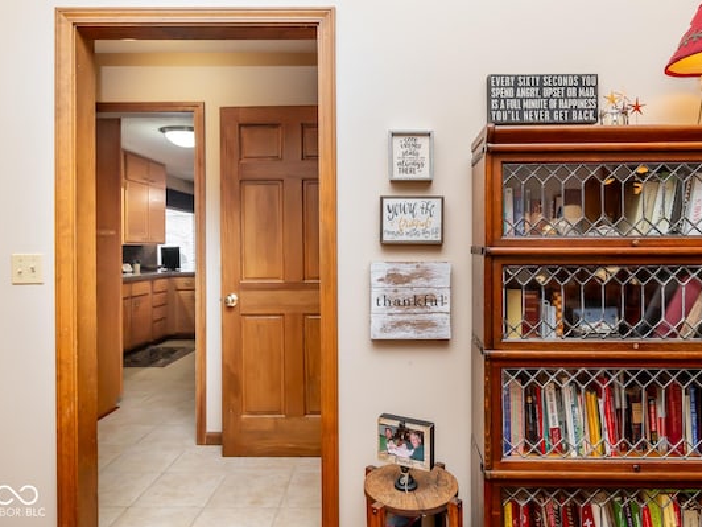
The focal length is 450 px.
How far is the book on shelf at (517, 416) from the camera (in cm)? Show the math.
Opposite edges: (516, 379), (518, 455)
Physical span ≈ 25.3 cm
Span in pixels = √((518 - 516)² + (455 - 379)²) = 76 px
Distance = focal length · physical span / span in pixels = 450 · 25.3 / 76 = 149.8 cm
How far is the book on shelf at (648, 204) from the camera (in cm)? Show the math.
Opposite edges: (652, 181), (645, 234)
Physical span ≈ 17.7 cm
Span in pixels = √((652 - 645)² + (234 - 181)²) = 53 px
Distance = focal length · physical span / span in pixels = 450 · 17.7 / 53 = 150.3 cm
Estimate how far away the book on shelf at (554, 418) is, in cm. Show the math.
Opposite edges: (550, 382), (556, 454)
Physical span ≈ 24.6 cm
Span in pixels = √((556 - 550)² + (454 - 382)²) = 72 px
Distance = focal length · physical span / span in pixels = 450 · 24.6 / 72 = 153.8 cm
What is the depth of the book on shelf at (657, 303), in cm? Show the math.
Opposite edges: (671, 278), (641, 336)
Physical span ≈ 21.5 cm
Span in pixels = √((671 - 641)² + (336 - 278)²) = 65 px
Distance = focal length · physical span / span in pixels = 450 · 21.5 / 65 = 148.8 cm
